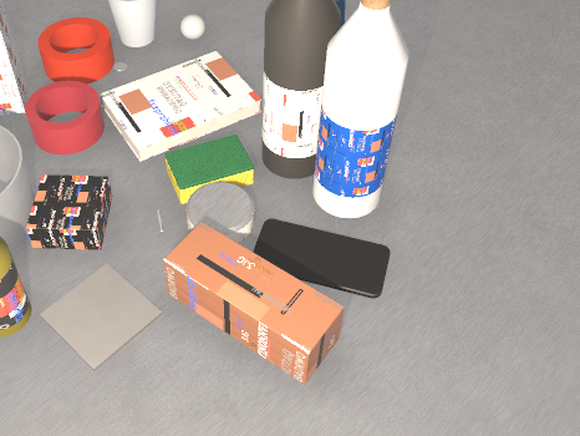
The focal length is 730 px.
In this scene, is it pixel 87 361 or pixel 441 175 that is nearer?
pixel 87 361

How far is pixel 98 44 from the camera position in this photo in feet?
3.531

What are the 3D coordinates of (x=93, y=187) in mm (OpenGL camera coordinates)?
(-248, 38, -901)

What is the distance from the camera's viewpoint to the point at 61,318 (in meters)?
0.822

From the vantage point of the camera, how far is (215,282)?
0.787 m

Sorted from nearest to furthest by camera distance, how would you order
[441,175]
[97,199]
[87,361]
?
[87,361], [97,199], [441,175]

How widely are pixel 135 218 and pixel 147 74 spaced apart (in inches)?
11.48

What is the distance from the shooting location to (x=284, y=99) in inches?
34.49

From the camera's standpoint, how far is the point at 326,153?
87.6cm

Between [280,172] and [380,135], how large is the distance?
0.185 metres

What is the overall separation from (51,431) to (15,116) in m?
0.498

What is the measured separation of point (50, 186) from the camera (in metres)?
0.899

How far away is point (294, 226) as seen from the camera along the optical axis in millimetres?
919

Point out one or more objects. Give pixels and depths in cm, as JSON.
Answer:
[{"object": "tile", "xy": [101, 315], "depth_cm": 82.7}]

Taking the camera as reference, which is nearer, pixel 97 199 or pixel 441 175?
pixel 97 199

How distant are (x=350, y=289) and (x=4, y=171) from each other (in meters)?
0.489

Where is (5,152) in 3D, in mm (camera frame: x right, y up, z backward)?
(-373, 85, -923)

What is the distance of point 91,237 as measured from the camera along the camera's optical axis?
0.870m
